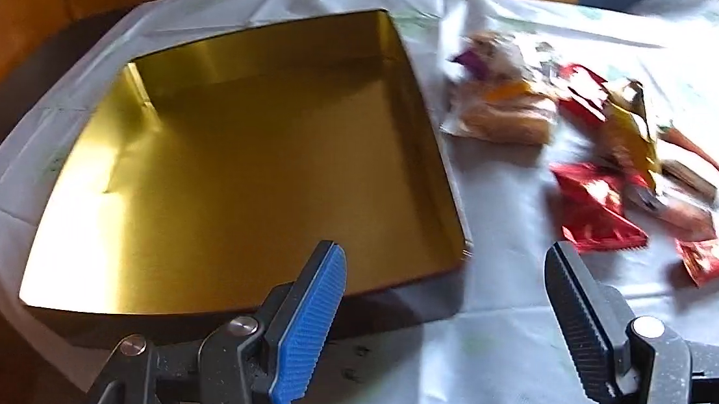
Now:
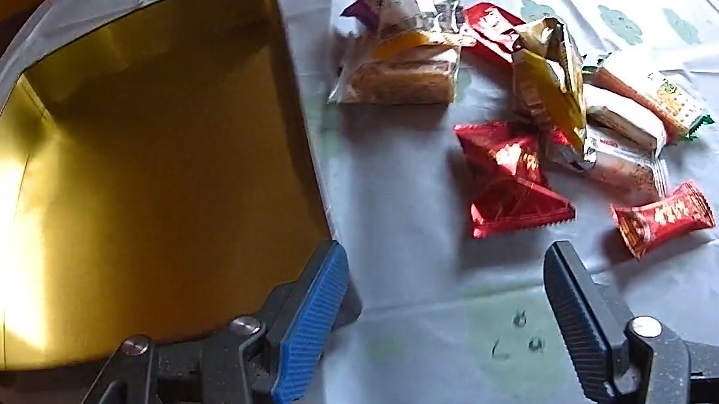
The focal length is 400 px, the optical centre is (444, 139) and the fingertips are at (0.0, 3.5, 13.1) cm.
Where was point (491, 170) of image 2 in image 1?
[581, 201]
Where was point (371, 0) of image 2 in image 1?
[481, 50]
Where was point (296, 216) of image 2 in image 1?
[406, 228]
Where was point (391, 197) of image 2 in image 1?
[494, 218]
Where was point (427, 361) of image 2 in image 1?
[514, 355]
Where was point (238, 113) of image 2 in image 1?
[354, 133]
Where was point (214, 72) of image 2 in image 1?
[324, 95]
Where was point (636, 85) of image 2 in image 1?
[700, 144]
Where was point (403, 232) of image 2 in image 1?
[502, 247]
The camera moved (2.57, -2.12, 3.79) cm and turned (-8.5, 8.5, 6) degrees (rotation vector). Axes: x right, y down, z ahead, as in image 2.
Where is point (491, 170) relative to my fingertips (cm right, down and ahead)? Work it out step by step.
In image 1: (581, 201)
Lens distortion: small
With the camera's turn undone = (581, 201) rotated by (8.5, -8.5, -6) degrees = (519, 129)
Shift in y = 129 - 170 = -41 px
Pixels from centre = 129 - 139 = -10 px
Depth = (focal length * move down - pixels from centre * move ahead) / shift = (400 * (-2.12) - (-10) * 3.79) / (-41) = (-848 - (-37.9)) / (-41) = -810.1 / (-41) = 19.8 cm
Right of the camera = (x - centre x) * depth / focal length = (491 - 444) * 19.8 / 400 = 2.3 cm
Down from the camera = (y - centre y) * depth / focal length = (170 - 139) * 19.8 / 400 = 1.5 cm
From the fingertips = (right, down, depth) - fingertips = (2.3, 1.5, 19.8) - (0.0, 3.5, 13.1) = (2.3, -2.0, 6.7) cm
Between the fingers? no
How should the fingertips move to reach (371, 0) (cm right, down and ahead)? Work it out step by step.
In image 1: (481, 50)
Lens distortion: too large to triangulate
Estimated depth ≈ 27.6 cm
Right of the camera ≈ -5.3 cm
Down from the camera ≈ -10.2 cm
From the fingertips = (right, down, depth) - fingertips = (-5.3, -10.2, 27.6) - (0.0, 3.5, 13.1) = (-5.3, -13.7, 14.5) cm
Between the fingers? no
